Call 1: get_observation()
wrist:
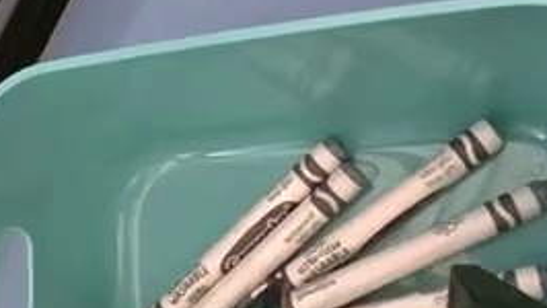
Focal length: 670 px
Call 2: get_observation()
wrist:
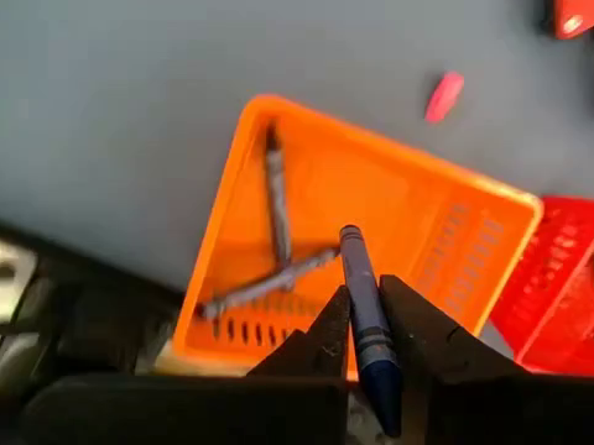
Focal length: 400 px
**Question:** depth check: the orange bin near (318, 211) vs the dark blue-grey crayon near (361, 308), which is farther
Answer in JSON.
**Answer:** {"value": "orange bin"}

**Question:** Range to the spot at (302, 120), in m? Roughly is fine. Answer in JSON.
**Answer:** {"value_m": 0.15}

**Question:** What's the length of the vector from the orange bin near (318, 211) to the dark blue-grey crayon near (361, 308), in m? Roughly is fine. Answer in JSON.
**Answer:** {"value_m": 0.14}

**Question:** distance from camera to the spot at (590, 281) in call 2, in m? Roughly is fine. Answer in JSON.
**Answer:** {"value_m": 0.28}

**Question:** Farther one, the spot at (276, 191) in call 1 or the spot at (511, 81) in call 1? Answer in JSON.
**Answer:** {"value": "spot at (276, 191) in call 1"}

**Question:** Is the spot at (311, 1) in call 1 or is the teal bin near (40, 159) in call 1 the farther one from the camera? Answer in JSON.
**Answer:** {"value": "spot at (311, 1) in call 1"}

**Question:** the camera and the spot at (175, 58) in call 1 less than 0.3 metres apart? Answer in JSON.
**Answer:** {"value": true}

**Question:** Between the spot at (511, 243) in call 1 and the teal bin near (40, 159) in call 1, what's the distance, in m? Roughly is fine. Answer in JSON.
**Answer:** {"value_m": 0.12}

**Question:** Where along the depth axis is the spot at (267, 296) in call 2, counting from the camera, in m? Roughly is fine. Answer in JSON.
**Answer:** {"value_m": 0.22}

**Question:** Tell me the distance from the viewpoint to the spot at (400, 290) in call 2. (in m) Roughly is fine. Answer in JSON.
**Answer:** {"value_m": 0.09}

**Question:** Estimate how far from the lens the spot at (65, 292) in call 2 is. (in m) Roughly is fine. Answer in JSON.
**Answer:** {"value_m": 0.18}

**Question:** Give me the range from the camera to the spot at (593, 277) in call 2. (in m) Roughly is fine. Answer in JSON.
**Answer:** {"value_m": 0.28}

